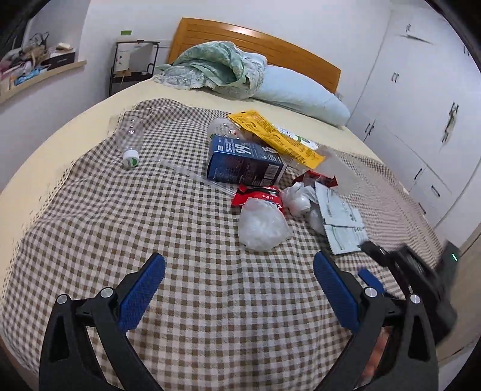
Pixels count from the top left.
which direction in depth does the plastic wrapper at (263,228) travel to get to the yellow wrapper at (251,121): farther from the camera or closer to it? Answer: farther
Answer down or up: on screen, which way is the plastic wrapper at (263,228) from the yellow wrapper at (251,121)? Answer: down
Is the plastic wrapper at (263,228) less broad than 30 millimeters? Reply YES or NO. Answer: NO
